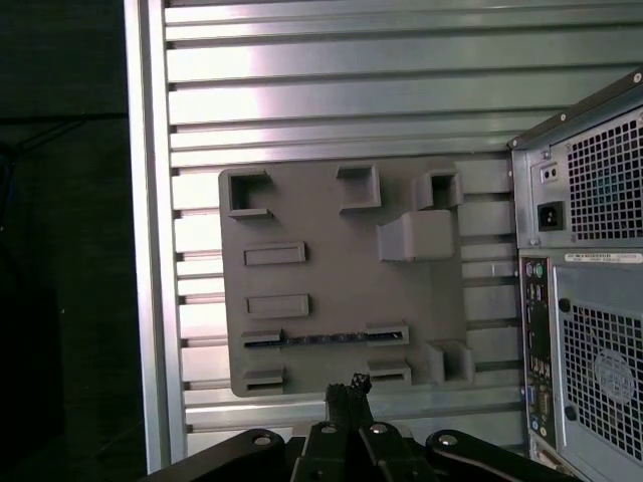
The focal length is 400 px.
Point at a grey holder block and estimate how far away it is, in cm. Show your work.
Location: (420, 235)
Opposite edges: (414, 212), (417, 260)
Apparent size = √((417 − 414)² + (260 − 212)²) = 48 px
Physical size ≈ 2.7 cm
Depth = focal length × physical size / apparent size = 400 × 2.7 / 48 = 22.5 cm
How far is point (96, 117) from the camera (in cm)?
107.9
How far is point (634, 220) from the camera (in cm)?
24.2
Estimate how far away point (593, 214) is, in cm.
28.1
